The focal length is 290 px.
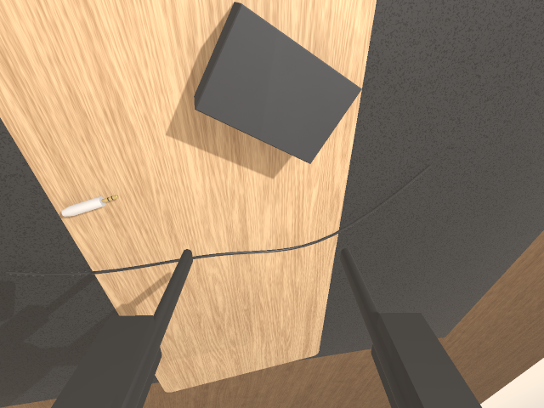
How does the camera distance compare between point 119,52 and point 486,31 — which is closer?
point 119,52

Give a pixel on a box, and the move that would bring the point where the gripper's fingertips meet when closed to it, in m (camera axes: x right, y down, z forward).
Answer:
(272, 87), offset (0.003, -0.108, 0.052)

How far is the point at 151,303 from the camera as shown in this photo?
1.159ft

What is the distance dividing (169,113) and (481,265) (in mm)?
540

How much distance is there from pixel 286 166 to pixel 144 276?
0.20m

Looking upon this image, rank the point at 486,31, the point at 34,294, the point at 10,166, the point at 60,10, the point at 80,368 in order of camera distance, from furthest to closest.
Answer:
the point at 34,294, the point at 486,31, the point at 10,166, the point at 60,10, the point at 80,368

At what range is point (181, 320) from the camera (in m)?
0.39

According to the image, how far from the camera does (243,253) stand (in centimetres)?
33.4

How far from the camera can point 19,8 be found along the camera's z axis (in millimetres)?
172

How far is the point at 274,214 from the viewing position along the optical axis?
0.31m

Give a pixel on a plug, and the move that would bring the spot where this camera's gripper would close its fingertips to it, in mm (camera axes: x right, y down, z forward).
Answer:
(87, 206), offset (-158, -25, 100)

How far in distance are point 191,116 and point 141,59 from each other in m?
0.05

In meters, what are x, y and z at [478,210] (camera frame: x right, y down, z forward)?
(0.286, 0.009, 0.395)

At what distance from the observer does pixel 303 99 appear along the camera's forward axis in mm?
210

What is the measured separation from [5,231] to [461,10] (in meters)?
0.43

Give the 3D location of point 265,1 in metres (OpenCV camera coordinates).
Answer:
(-0.004, -0.141, 0.198)

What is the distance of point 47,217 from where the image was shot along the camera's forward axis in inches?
10.04

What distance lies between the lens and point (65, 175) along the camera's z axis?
23.7 centimetres

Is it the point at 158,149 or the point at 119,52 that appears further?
the point at 158,149
